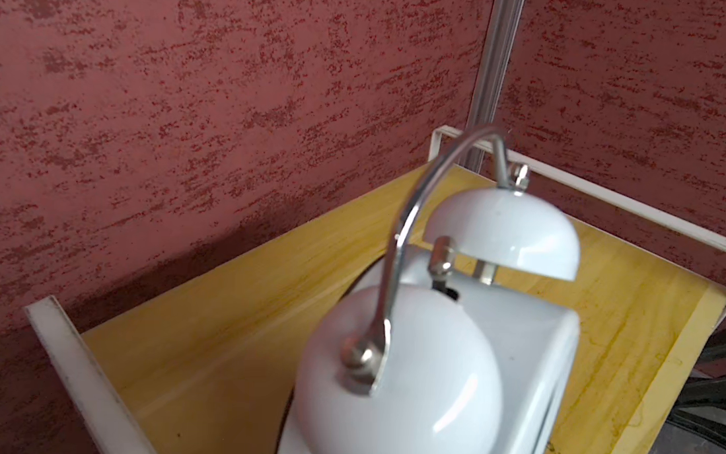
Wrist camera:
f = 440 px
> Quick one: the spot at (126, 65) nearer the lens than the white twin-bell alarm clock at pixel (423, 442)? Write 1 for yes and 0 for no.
0
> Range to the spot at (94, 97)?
31.7 cm
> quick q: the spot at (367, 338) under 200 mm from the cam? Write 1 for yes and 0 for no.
1
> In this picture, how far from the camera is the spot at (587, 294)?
24.8 cm
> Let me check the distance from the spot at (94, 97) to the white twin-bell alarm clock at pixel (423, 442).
34.1 cm
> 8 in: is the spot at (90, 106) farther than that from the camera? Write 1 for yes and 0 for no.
1
